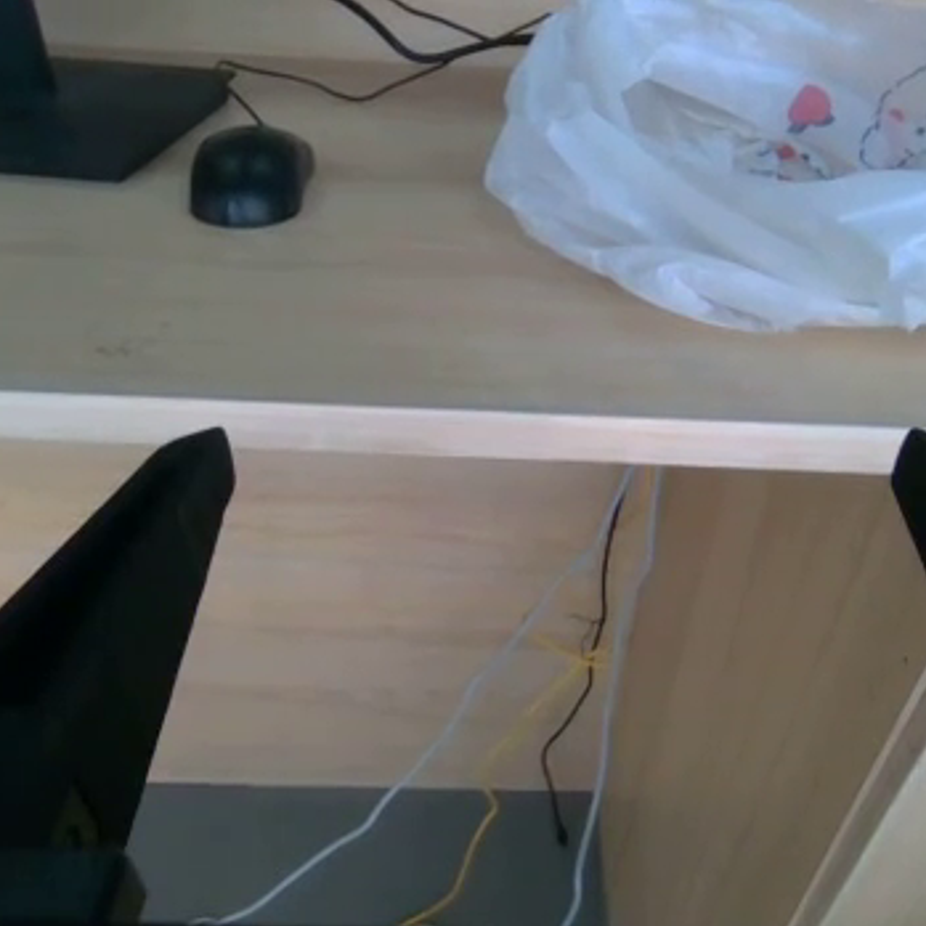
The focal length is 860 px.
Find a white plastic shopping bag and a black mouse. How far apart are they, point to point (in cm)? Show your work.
White plastic shopping bag: at (792, 157), depth ≈ 49.9 cm
Black mouse: at (250, 179), depth ≈ 39.2 cm
Difference in the image plane ≈ 28.9 cm
Depth difference = 49.9 − 39.2 = 10.7 cm
Distance = √(difference in the image plane² + depth difference²) = √(28.9² + 10.7²) = 30.8 cm
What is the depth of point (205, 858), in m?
1.13
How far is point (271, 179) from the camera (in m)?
0.40
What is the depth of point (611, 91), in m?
0.37
